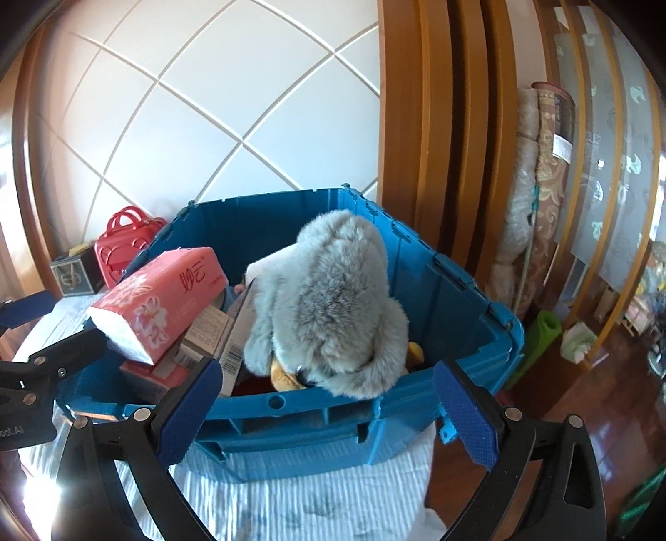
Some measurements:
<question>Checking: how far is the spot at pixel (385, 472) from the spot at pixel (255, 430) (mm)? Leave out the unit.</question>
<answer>303</answer>
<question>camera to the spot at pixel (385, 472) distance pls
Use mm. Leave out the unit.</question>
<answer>321</answer>
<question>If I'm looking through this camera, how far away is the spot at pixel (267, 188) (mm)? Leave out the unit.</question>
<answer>792</answer>
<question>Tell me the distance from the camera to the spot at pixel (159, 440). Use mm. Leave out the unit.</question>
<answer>53</answer>
